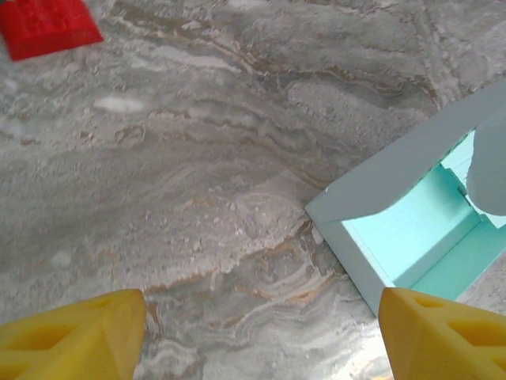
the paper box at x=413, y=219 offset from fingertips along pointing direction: 16 centimeters
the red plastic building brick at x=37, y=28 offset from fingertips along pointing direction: 17 centimeters
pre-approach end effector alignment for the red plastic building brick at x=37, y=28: Left: 15 centimeters and up: 8 centimeters
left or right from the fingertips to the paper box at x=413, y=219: Right
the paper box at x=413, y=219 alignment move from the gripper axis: Right: 13 centimeters and down: 6 centimeters
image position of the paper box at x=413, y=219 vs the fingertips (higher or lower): Higher
